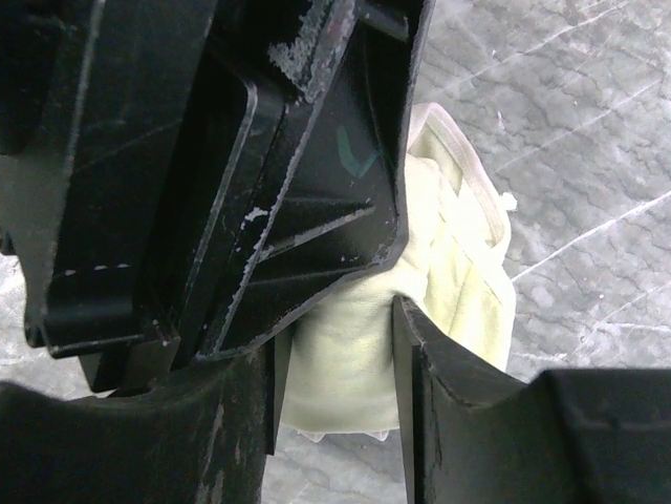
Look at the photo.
What's the z-distance of pixel <345, 181> from the camera?
Answer: 9.4cm
Please determine how far apart pixel <237, 460> and pixel <188, 311> are.
Answer: 3.1cm
How much extra distance from the camera does pixel <636, 92> have compared with pixel <188, 311>?
Answer: 10.0cm
Give me the range from the camera to pixel <223, 404>.
Answer: 7.3cm
How far does the camera sit from pixel <523, 175>?
Answer: 16.7cm
How far is pixel <484, 166> from where the picture was taken?
Answer: 16.5cm
Estimate how far from the lens pixel <237, 460> is.
Answer: 8.1cm
